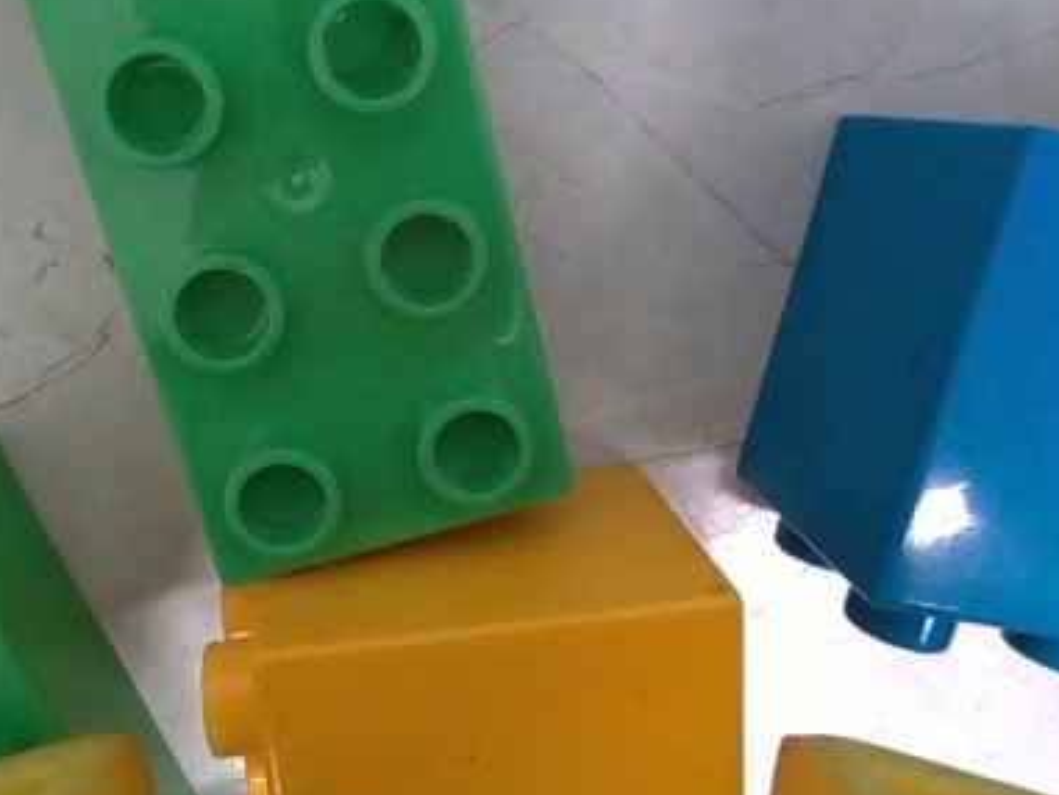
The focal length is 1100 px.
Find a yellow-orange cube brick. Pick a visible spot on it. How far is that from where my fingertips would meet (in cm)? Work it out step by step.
Where the fingertips would meet: at (463, 794), depth ≈ 9.3 cm
Yellow-orange cube brick: at (485, 726), depth ≈ 8.5 cm
Forward = object depth - fingertip depth = 8.5 - 9.3 = -0.8 cm
Right of the fingertips ≈ 0.2 cm
Down from the fingertips ≈ -0.8 cm
Straight-line distance = sqrt(forward^2 + right^2 + down^2) = sqrt((-0.8)^2 + 0.2^2 + (-0.8)^2) = 1.1 cm
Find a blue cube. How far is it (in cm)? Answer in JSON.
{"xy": [1040, 407], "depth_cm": 8.3}
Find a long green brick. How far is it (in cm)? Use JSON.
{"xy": [276, 129], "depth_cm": 8.3}
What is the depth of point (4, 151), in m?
0.100
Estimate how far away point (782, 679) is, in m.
0.124
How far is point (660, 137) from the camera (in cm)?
10.6
